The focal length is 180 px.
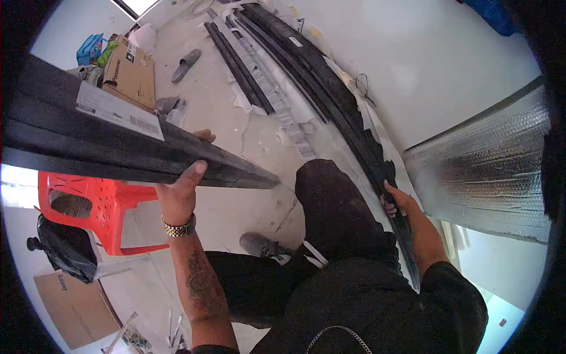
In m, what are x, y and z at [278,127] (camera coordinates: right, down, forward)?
(-0.009, -0.215, 0.795)

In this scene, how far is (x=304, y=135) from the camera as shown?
75.9 centimetres

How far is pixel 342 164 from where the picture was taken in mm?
744

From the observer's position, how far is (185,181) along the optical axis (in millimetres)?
209

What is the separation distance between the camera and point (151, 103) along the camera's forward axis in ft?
2.909

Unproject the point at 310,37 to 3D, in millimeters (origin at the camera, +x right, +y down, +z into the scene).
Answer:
(165, -758, 768)

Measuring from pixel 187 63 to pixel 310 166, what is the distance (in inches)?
41.73

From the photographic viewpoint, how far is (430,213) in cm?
56.7

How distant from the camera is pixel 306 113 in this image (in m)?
0.762

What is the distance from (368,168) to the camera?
69.0cm

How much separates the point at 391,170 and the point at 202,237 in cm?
91.9

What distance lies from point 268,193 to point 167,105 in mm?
824

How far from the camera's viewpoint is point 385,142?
0.636 metres

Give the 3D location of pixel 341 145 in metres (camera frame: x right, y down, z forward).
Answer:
(0.263, -0.130, 0.745)

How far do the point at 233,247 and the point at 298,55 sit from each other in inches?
39.16

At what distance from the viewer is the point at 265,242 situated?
28.64 inches
